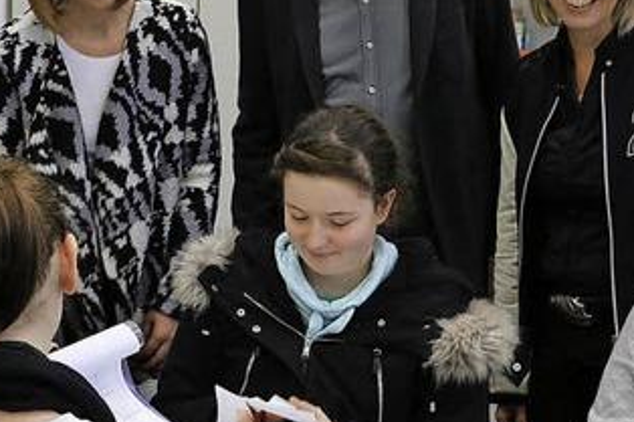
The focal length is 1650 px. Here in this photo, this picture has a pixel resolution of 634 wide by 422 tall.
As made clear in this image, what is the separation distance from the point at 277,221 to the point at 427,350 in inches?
24.9

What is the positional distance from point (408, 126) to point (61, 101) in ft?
2.28

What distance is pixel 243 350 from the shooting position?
2.90m

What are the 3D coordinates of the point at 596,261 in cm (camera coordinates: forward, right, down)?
(308, 51, 9)

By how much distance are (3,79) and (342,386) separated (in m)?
0.99

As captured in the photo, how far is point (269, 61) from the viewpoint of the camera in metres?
3.41

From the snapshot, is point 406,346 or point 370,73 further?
point 370,73

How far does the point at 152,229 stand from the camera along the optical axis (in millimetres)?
3336

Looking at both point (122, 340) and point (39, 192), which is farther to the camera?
point (122, 340)

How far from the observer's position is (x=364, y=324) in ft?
9.28

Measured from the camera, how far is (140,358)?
3.26m

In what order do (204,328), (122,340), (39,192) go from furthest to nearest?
(204,328) → (122,340) → (39,192)

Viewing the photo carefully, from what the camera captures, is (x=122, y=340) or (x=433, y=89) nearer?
(x=122, y=340)

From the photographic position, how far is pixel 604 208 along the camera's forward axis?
3.07 m

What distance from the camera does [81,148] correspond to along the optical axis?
10.8 feet

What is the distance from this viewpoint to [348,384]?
9.28 feet

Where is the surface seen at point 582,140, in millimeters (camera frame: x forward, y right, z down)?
(3099, 491, -131)

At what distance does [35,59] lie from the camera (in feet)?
10.7

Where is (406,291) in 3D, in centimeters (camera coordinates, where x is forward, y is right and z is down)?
(285, 15, 14)

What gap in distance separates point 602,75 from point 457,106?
0.31 metres

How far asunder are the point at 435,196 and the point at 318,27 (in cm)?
41

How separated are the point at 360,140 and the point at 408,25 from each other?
49 centimetres

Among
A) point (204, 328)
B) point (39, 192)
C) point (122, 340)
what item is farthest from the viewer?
point (204, 328)
